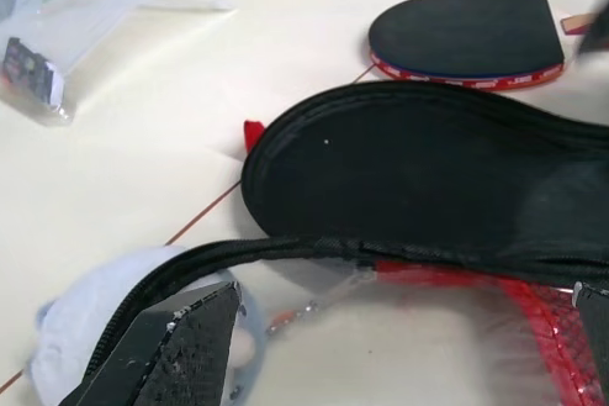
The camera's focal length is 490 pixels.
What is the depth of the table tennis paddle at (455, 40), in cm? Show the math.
True span ≈ 14.5 cm
Edges: (367, 40), (560, 40)
Span in the image = 560 - 367 = 193 px
Distance = focal length × true span / span in the image = 490 × 14.5 / 193 = 36.8 cm
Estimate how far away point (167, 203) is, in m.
0.282
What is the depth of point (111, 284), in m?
0.179
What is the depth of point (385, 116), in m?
0.316
